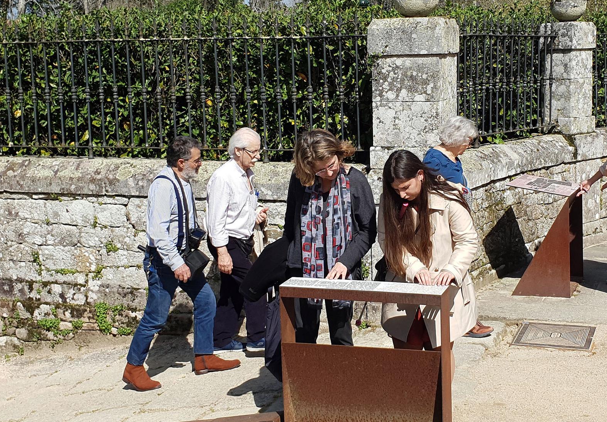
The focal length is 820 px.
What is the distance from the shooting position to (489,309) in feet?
21.1

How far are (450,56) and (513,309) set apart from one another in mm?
2060

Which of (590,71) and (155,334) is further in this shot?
(590,71)

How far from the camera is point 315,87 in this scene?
6.98 metres

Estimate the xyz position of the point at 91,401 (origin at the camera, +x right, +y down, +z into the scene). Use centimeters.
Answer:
(-153, 138, 590)

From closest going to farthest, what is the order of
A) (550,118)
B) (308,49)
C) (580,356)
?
1. (580,356)
2. (308,49)
3. (550,118)

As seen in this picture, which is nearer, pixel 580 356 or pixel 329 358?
pixel 329 358

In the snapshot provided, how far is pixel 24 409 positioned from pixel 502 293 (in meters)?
3.97

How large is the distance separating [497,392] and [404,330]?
953mm

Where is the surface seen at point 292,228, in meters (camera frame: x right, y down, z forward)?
(-0.06, 0.10, 4.67)

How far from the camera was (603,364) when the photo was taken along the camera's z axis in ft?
17.0

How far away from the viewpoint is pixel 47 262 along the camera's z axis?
299 inches

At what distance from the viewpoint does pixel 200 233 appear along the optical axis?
5.69 meters

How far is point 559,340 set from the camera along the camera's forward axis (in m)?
5.70

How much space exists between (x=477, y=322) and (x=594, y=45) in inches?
154

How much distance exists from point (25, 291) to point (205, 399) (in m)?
3.11

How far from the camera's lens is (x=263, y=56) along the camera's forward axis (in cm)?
703

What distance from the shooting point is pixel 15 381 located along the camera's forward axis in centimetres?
707

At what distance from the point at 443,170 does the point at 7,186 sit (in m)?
4.28

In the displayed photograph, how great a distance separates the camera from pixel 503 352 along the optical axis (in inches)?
219

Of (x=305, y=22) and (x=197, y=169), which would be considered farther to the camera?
(x=305, y=22)

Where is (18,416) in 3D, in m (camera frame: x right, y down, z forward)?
(-2.09, 1.50, 5.99)

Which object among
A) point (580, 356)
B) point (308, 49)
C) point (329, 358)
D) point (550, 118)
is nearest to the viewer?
point (329, 358)
